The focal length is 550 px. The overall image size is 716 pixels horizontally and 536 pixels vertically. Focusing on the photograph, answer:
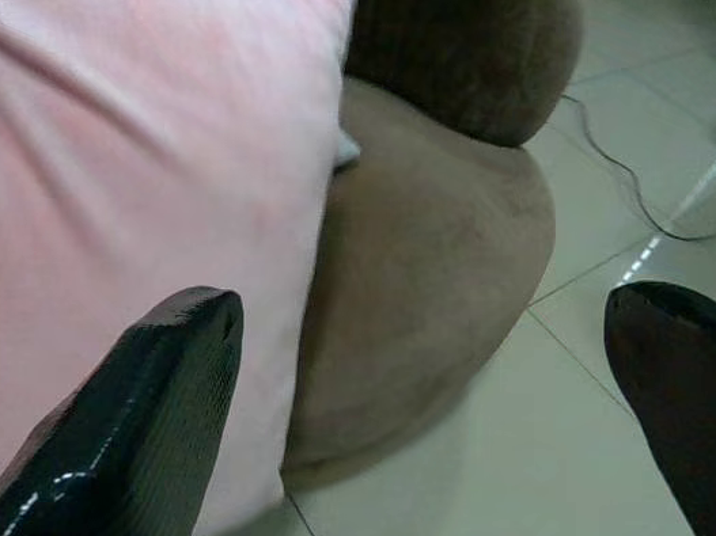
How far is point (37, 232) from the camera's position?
0.753 ft

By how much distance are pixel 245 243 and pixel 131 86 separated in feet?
0.296

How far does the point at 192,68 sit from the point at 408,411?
37.2 centimetres

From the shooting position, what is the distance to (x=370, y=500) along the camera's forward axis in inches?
31.77

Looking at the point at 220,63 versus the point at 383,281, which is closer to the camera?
the point at 220,63

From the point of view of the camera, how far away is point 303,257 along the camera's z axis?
0.322 metres

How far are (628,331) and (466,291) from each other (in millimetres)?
457

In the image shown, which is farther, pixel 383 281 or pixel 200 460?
pixel 383 281

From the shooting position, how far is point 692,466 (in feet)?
0.261

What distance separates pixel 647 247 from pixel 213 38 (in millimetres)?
1225

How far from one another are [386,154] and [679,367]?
572mm

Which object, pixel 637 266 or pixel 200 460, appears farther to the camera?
pixel 637 266

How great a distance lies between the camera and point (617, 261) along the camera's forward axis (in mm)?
1194

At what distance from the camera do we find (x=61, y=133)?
23.7 centimetres

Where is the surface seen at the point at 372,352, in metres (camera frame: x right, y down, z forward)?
(0.013, 0.074, 0.492)

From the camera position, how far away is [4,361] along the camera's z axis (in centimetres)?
22.6

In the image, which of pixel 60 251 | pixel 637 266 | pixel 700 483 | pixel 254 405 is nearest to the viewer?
pixel 700 483

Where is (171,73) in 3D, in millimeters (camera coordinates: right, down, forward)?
(-86, -89, 256)

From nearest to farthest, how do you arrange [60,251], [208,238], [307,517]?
[60,251]
[208,238]
[307,517]

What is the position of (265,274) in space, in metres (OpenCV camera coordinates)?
(-0.051, 0.003, 0.304)

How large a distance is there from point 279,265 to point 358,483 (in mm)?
602

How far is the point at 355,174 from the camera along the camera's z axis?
0.588 meters

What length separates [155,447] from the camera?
66 millimetres
